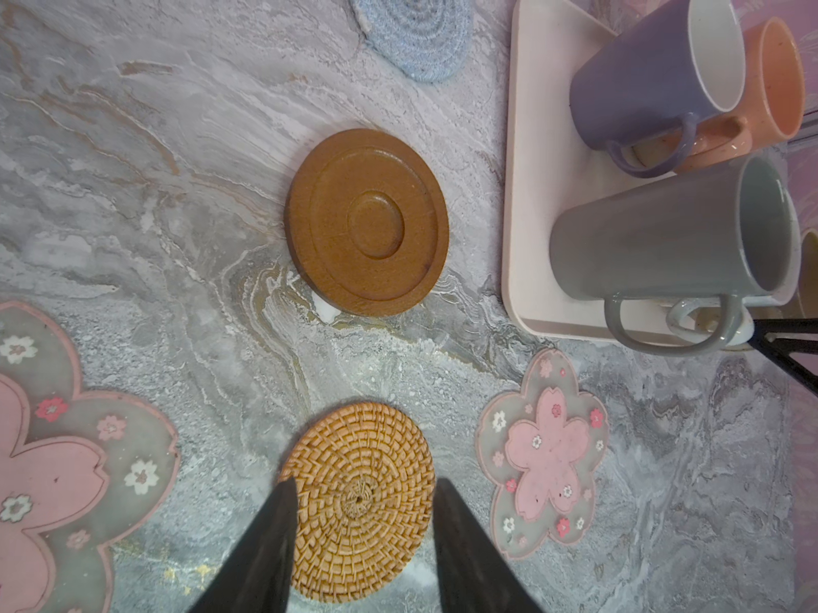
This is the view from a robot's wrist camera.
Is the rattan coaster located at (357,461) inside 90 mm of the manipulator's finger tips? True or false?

False

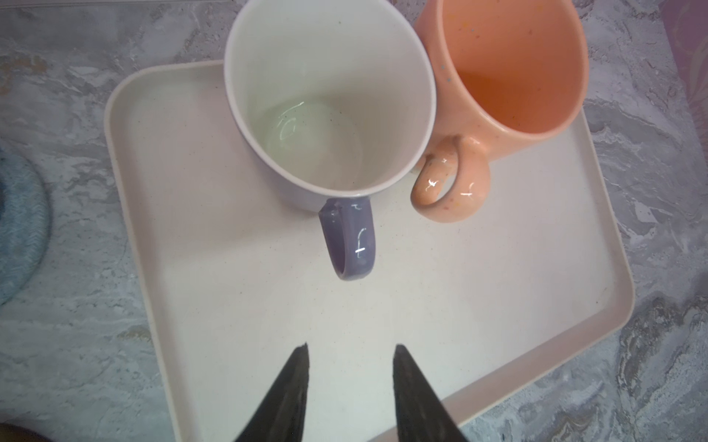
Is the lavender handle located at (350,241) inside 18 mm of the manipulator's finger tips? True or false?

False

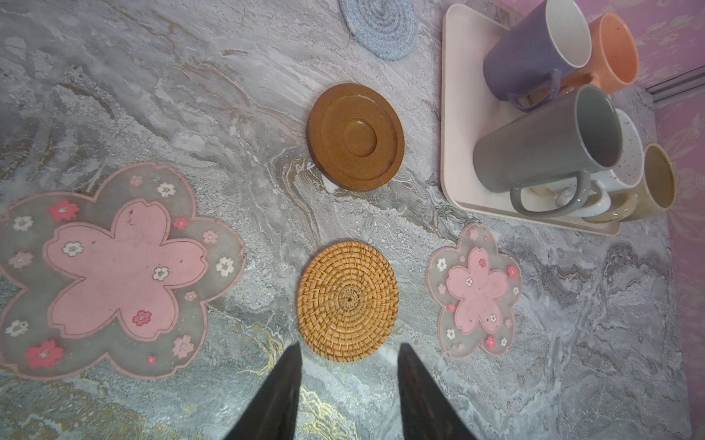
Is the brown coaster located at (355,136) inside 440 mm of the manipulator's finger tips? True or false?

True

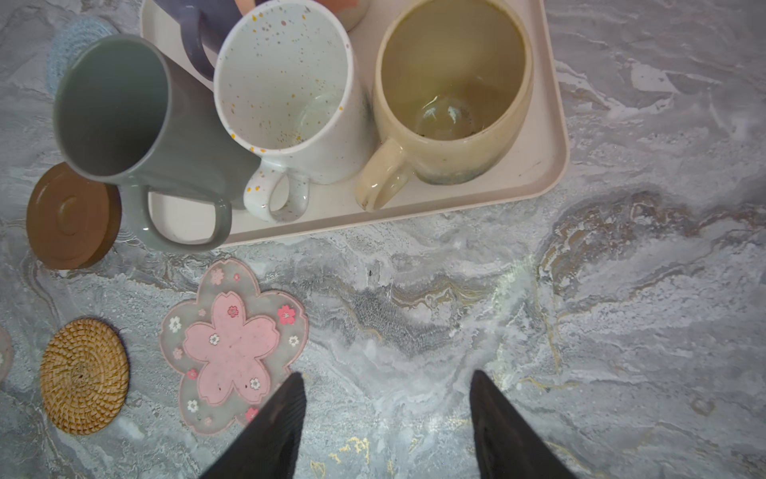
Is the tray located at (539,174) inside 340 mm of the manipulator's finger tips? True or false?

True

